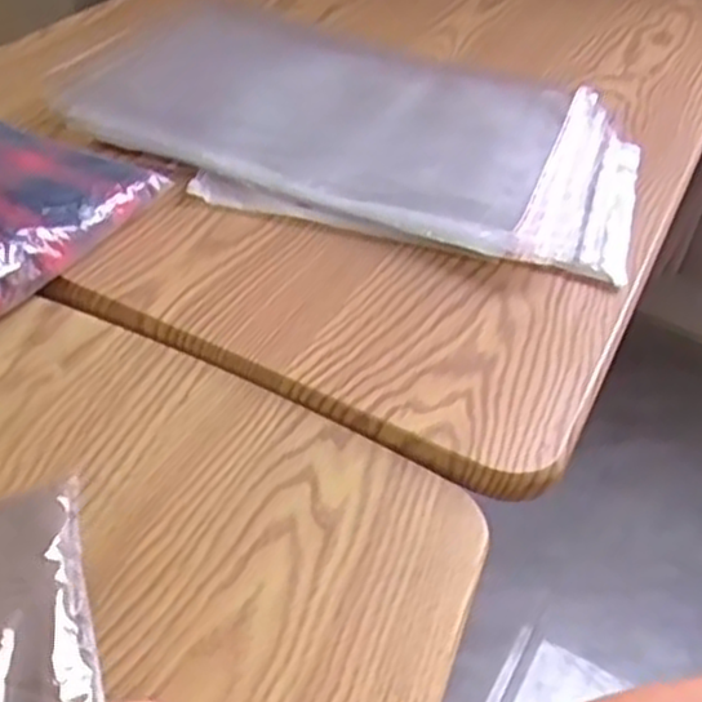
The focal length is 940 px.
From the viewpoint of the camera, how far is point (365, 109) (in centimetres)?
79.1

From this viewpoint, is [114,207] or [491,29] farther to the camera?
[491,29]

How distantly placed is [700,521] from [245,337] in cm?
114.0

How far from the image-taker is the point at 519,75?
0.927 m

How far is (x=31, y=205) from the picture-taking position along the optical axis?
0.580 m

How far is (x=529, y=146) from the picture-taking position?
785mm

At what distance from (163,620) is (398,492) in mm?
146

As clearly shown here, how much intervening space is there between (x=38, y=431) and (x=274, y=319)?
0.162m

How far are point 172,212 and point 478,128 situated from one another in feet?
0.941

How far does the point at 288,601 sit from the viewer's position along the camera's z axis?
1.489 feet

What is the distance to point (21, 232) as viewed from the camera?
21.99 inches

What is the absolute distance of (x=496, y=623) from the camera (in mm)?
1389

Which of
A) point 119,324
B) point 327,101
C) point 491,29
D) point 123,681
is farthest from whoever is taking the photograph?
point 491,29

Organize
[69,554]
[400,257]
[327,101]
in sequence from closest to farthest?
[69,554], [400,257], [327,101]

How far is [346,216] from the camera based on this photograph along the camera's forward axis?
2.230 feet

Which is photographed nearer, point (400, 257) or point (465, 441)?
point (465, 441)

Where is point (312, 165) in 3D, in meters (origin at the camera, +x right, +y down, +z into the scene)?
(-0.030, -0.147, 0.739)

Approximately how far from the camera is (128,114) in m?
0.725

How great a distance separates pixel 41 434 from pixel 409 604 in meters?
0.216

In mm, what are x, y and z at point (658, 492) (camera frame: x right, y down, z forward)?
(490, 224, 1501)

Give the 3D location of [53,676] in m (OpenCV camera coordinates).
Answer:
(-0.102, 0.112, 0.324)

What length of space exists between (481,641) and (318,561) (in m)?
0.935
